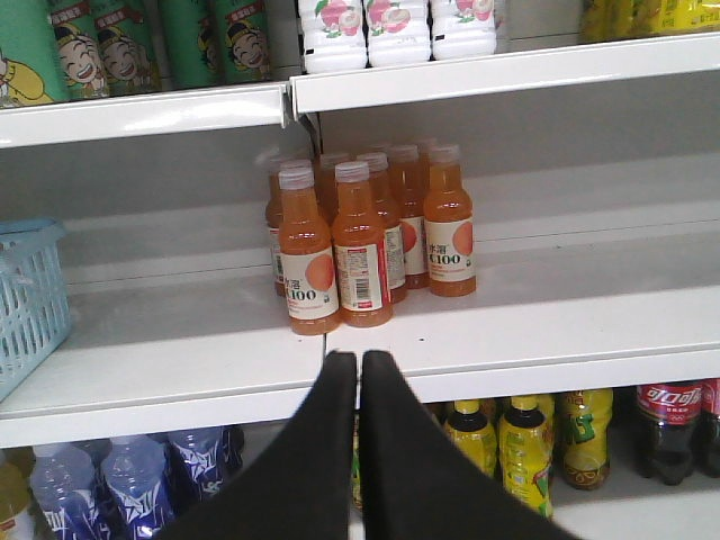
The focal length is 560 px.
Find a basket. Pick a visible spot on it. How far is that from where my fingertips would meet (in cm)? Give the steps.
Where the fingertips would meet: pixel (358, 392), depth ~ 12.0 cm
Basket: pixel (34, 293), depth ~ 65.0 cm
Forward = object depth - fingertip depth = 65.0 - 12.0 = 53.0 cm
Right of the fingertips ~ -37.3 cm
Down from the fingertips ~ 1.6 cm
Distance = sqrt(forward**2 + right**2 + down**2) = sqrt(53.0**2 + (-37.3)**2 + 1.6**2) = 64.8 cm
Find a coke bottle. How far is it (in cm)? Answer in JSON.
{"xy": [668, 405], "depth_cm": 73.4}
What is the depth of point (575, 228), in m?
0.877
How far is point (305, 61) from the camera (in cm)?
56.0
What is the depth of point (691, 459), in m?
0.767
